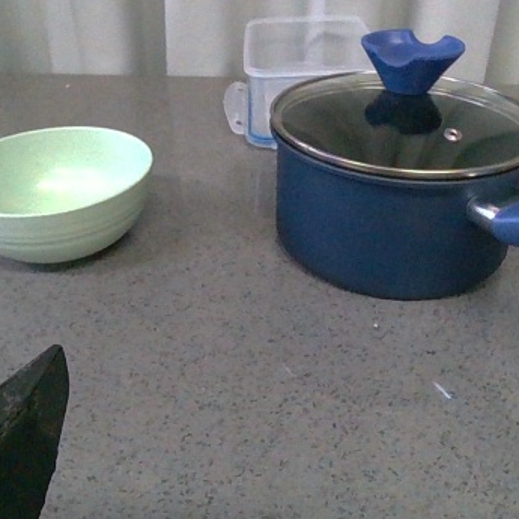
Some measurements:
Input: Which direction and how far sideways to align the fingertips with the green bowl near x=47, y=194 (centimetres)? Reply in plain English.
Output: 16.5 cm left, more or less.
Input: How far should the end effector advance along its axis to be level with the green bowl (centimetres)? Reply in plain English.
Output: 32.8 cm more.
